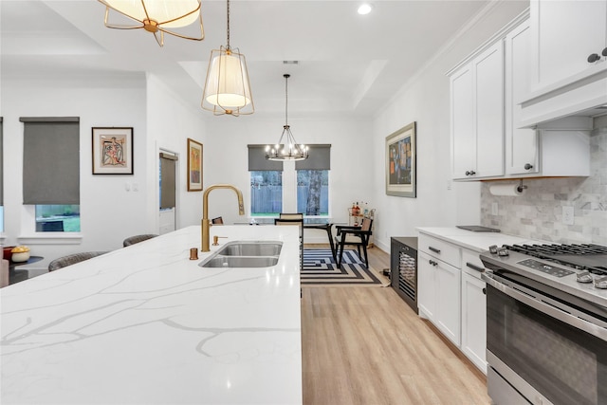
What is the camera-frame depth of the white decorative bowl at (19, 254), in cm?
320.6
